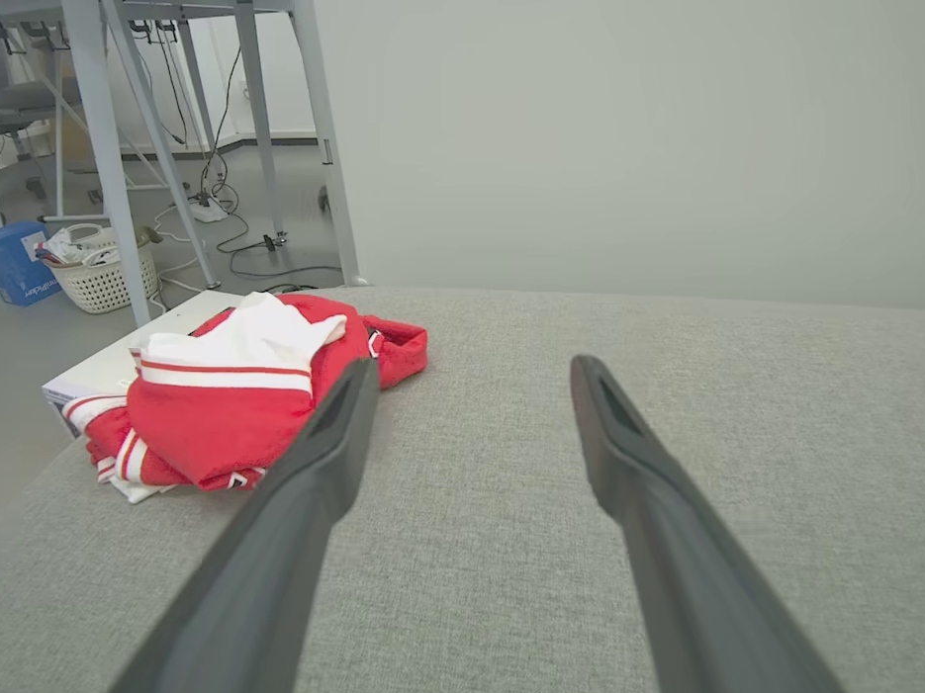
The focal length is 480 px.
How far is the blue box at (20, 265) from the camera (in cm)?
120.3
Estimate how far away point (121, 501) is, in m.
0.270
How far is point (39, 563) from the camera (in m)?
0.240
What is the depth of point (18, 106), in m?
1.782
